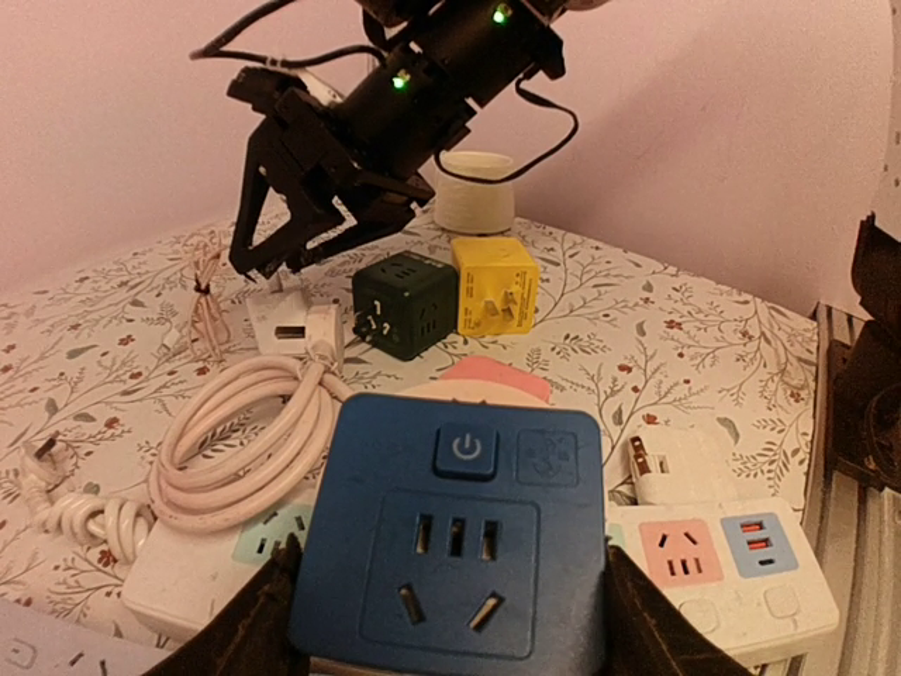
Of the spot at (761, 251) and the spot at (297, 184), the spot at (761, 251) is lower.
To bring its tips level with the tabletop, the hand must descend 10.2 centimetres.
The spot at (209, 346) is 0.0 centimetres above the tabletop.
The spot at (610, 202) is 3.6 centimetres above the tabletop.
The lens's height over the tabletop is 19.5 centimetres.
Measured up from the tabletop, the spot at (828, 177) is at 14.6 centimetres.
